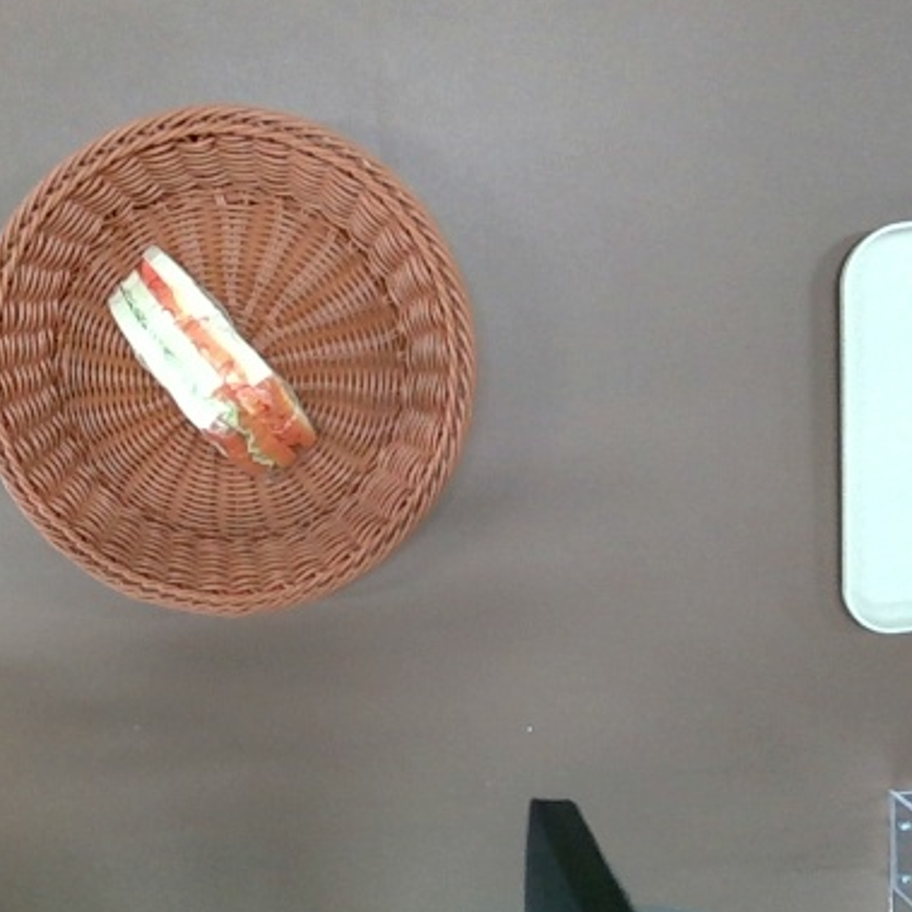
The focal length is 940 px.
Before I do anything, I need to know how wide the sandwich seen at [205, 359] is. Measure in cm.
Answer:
about 4.9cm
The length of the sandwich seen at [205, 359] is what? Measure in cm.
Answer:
about 14.4cm
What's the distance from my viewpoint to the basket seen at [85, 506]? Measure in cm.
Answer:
about 58.5cm
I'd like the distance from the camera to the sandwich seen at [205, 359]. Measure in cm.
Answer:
about 48.9cm
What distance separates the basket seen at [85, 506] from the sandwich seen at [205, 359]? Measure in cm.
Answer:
about 15.1cm
